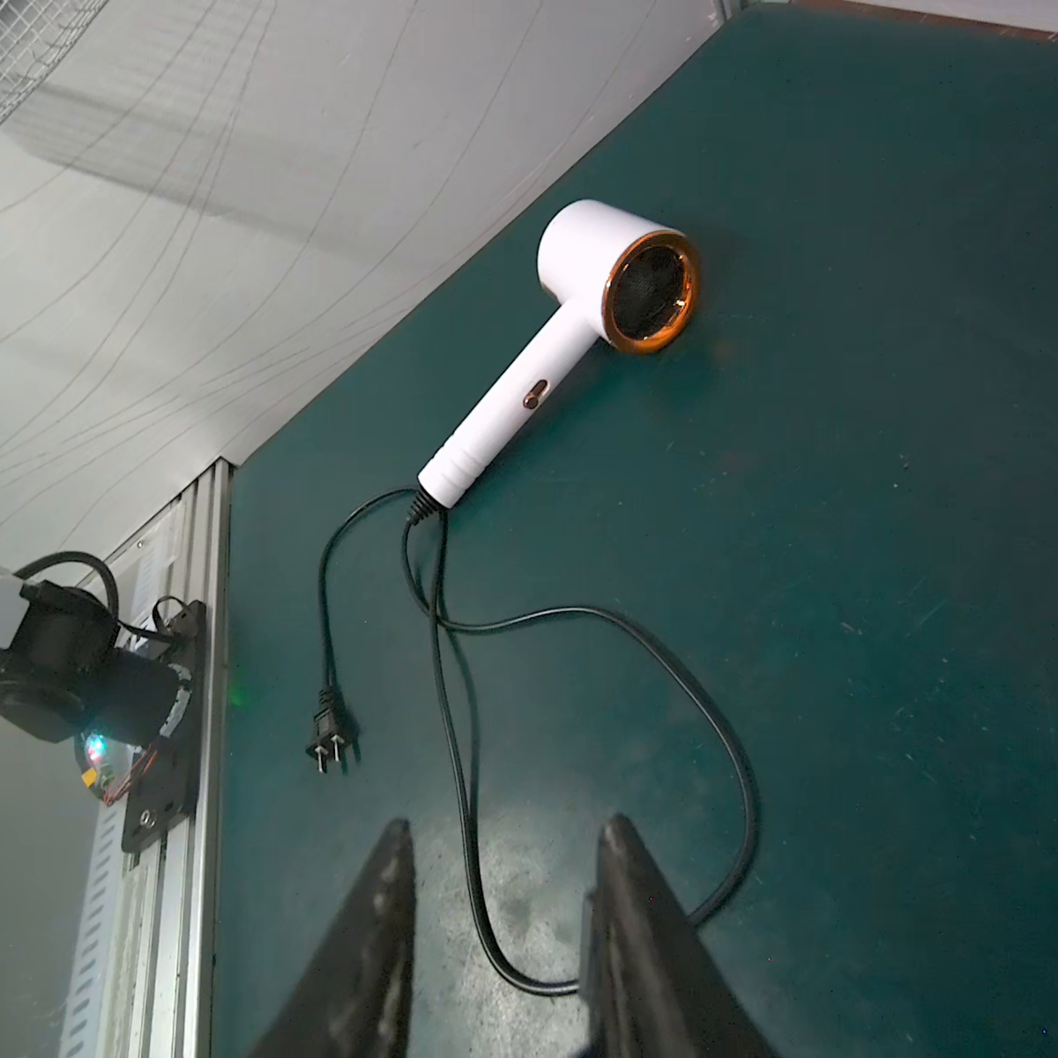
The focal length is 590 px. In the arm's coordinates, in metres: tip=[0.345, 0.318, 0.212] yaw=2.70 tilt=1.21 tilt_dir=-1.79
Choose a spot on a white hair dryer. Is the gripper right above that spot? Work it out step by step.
White hair dryer: pixel (620, 266)
Where the gripper would land: (752, 968)
Gap right in the picture ≈ 0.019 m (measured in the arm's xy plane; from this camera angle, the point appears left of the landing spot)
Gap up in the picture ≈ 0.334 m
Picture right, in the arm's axes = (cos(yaw), sin(yaw)) = (cos(2.70), sin(2.70)) = (-0.904, 0.427)
Picture up, in the arm's axes = (-sin(yaw), cos(yaw)) = (-0.427, -0.904)
Move = gap right · picture right + gap up · picture up = 0.019 · (-0.904, 0.427) + 0.334 · (-0.427, -0.904) = (-0.160, -0.294) m
New position = tip + move = (0.345, 0.318) + (-0.160, -0.294) = (0.185, 0.024) m
Length of the move = √((-0.160)² + (-0.294)²) = 0.335 m
Lined up (within 0.02 m)? 0.335 ≥ 0.02, so no
